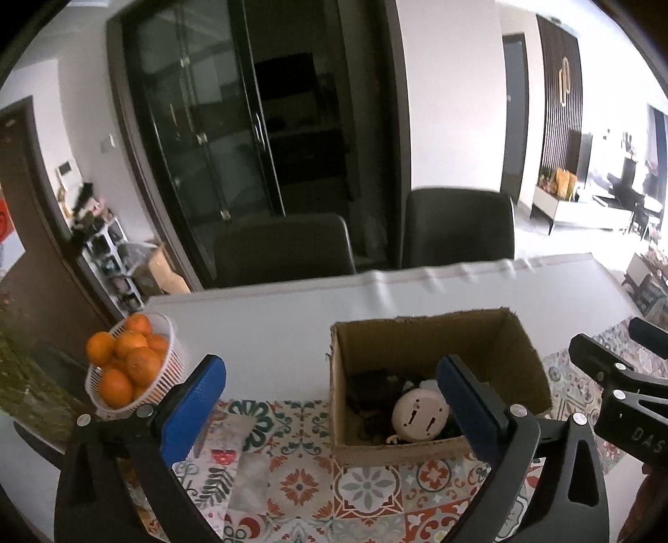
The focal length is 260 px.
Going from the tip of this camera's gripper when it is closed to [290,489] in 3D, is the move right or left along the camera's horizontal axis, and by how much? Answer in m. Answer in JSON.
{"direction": "left", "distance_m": 0.057}

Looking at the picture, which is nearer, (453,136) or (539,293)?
(539,293)

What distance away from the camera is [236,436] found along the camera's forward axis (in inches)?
12.05

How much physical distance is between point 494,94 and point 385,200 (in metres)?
0.979

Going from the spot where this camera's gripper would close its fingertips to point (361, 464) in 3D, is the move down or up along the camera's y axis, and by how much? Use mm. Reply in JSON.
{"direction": "down", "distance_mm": 189}

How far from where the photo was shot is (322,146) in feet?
4.589

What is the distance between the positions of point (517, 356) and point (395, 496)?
0.792 feet

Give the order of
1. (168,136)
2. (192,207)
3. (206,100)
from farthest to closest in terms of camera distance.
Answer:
(192,207) → (168,136) → (206,100)

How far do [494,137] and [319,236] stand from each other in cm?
124.9

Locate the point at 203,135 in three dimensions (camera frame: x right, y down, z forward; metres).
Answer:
(-0.719, -0.833, 1.134)

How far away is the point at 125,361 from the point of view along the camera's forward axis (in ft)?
1.079

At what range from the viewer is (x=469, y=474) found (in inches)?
9.63

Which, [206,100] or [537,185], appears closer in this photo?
[206,100]

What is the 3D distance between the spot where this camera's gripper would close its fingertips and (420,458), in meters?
0.242

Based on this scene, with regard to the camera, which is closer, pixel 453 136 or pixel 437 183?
pixel 453 136

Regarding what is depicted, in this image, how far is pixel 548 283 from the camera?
0.479m

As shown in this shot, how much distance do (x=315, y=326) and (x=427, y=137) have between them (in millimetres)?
1140

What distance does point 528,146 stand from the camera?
72.40 inches

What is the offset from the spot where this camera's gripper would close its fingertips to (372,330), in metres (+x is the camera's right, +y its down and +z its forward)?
(0.049, 0.020, 0.170)

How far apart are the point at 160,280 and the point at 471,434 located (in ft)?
6.022

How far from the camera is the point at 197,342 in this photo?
0.496 m

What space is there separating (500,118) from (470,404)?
1.573m

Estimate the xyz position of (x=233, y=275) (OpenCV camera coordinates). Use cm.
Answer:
(-26.3, -2.4, 65.8)

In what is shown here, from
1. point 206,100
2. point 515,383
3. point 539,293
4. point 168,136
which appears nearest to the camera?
point 515,383

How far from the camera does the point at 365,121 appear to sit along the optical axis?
4.044 ft

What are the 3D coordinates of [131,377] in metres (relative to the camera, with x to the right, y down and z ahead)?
(-0.344, 0.162, 0.321)

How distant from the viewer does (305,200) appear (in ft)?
5.534
